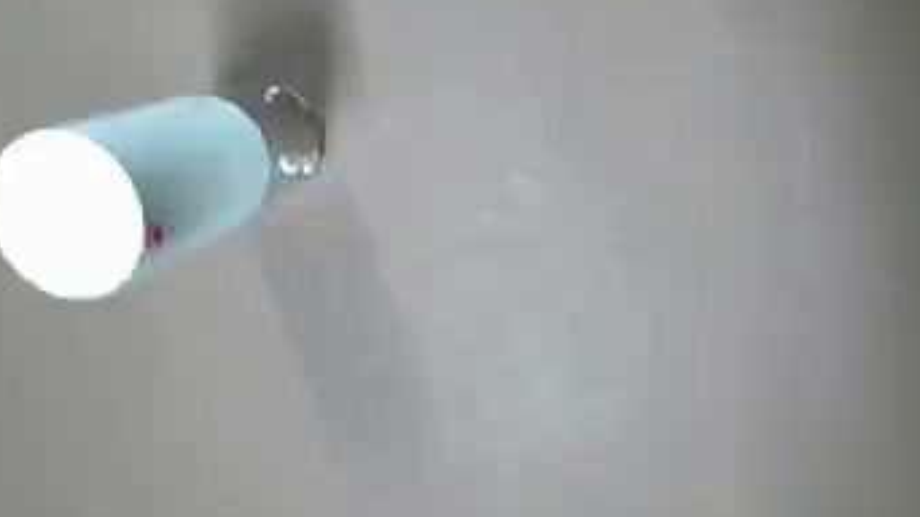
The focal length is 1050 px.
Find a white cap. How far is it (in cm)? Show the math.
Location: (63, 200)
Edges: (65, 130), (65, 297)
Size in pixels = 297 − 130 = 167 px
True size ≈ 6.0 cm
Distance = focal length × true size ÷ size in pixels = 1050 × 6.0 ÷ 167 = 37.7 cm
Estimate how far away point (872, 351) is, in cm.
52.4
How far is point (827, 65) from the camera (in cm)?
48.8
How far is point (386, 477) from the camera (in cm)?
57.9
